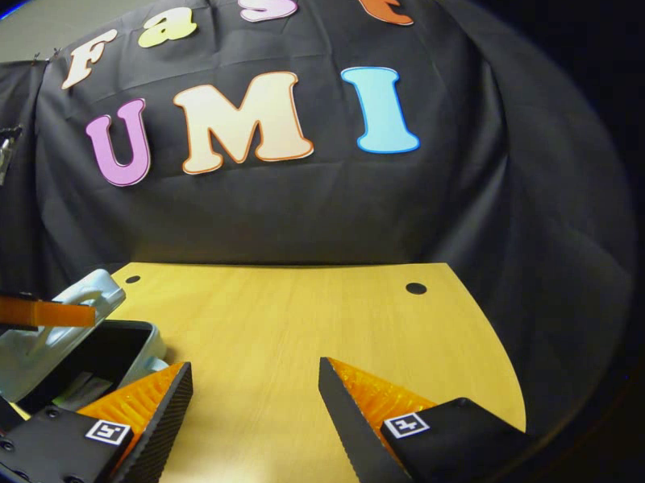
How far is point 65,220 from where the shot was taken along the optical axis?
0.643 meters

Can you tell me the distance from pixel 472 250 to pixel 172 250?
1.042m

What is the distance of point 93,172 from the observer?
1.977 ft

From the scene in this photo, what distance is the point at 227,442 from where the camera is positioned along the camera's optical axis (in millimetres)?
240

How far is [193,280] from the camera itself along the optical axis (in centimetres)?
67.5

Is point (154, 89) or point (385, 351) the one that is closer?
point (385, 351)

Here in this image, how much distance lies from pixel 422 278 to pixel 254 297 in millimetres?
490

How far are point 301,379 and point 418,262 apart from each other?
59.0cm

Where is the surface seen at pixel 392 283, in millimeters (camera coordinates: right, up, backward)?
(201, -130, -702)

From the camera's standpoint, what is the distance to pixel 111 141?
0.572m

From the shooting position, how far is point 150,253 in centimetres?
74.9

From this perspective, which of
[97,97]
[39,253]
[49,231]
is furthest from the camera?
[49,231]

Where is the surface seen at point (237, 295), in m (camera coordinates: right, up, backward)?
(-0.214, -0.157, -0.621)

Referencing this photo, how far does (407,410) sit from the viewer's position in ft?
0.285

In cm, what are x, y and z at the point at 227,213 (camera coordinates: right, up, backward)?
(-27.7, 9.6, -72.1)

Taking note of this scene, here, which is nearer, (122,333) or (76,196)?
(122,333)

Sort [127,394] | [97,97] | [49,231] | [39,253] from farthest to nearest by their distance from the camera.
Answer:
[49,231], [39,253], [97,97], [127,394]

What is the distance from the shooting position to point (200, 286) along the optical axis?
0.649 meters

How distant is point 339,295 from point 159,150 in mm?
710

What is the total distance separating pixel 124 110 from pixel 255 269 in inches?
28.76

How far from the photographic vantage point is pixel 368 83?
1.987 ft

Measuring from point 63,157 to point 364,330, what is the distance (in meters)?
1.215

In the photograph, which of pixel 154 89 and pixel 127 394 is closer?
pixel 127 394
